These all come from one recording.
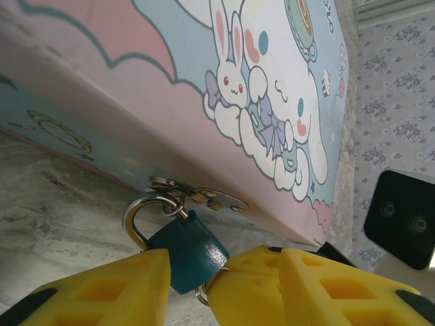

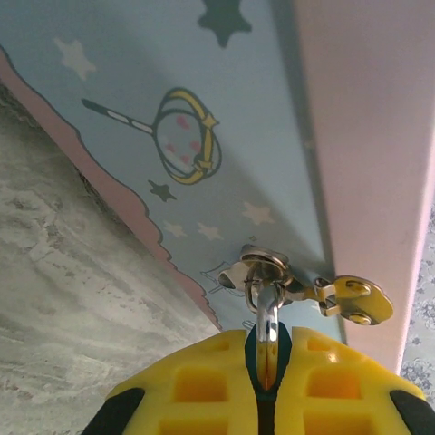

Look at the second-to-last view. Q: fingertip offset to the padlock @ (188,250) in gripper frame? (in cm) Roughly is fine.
1 cm left, 1 cm up, 0 cm back
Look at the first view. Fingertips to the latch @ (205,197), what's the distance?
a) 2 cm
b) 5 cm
a
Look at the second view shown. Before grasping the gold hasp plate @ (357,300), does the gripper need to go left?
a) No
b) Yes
a
